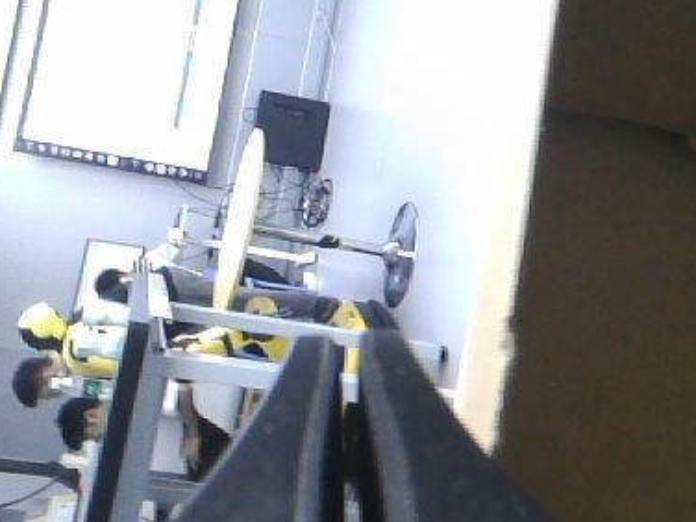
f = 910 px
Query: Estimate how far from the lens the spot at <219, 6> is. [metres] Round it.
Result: The spot at <219, 6> sits about 5.3 m away.
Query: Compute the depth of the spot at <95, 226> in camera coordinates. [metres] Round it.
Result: It's about 5.6 m away.
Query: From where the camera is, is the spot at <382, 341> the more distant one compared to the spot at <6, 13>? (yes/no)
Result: no
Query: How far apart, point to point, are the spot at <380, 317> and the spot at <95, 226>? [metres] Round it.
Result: approx 2.4 m
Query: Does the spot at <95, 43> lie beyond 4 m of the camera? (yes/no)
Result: yes
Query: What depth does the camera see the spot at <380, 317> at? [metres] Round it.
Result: The depth is 3.9 m.
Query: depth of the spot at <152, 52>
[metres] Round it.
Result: Close to 5.4 m.
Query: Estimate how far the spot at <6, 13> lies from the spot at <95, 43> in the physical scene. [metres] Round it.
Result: roughly 0.5 m
